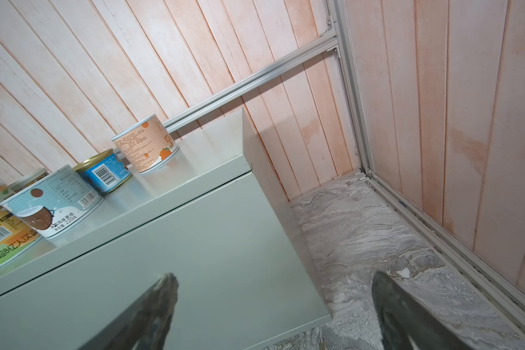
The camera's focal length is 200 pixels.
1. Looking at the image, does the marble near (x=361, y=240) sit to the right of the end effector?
Yes
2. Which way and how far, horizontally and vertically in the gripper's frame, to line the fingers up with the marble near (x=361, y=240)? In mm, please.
Right by 210 millimetres, down by 260 millimetres
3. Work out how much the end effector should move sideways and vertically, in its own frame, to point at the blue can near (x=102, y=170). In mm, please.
Left by 257 millimetres, down by 54 millimetres
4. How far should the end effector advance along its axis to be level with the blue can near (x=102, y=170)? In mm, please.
215 millimetres
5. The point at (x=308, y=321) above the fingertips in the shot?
No
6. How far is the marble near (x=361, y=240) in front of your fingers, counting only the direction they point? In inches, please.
11.0 inches
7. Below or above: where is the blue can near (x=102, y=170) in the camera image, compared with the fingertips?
Above
